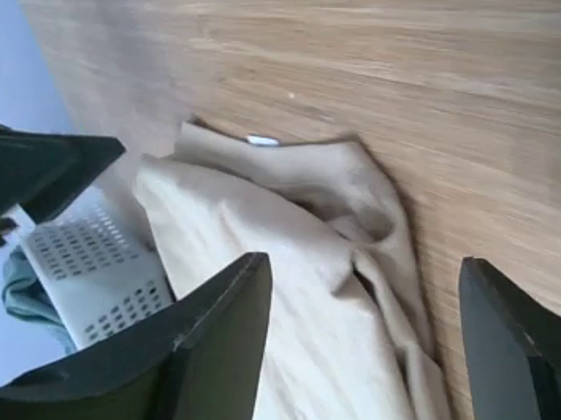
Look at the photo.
The spot at (358, 92) vs the spot at (558, 325): how much deeper into the scene is the first? Answer in a sentence.
How much farther the spot at (358, 92) is than the spot at (558, 325) from the camera: 5 inches.
depth from camera for the spot at (499, 305)
Answer in a sentence.
The camera sees the spot at (499, 305) at a depth of 4 inches.
Please tell me the depth of the spot at (292, 300) as seen from the camera. Answer in a sentence.
The distance from the camera to the spot at (292, 300) is 11 inches.
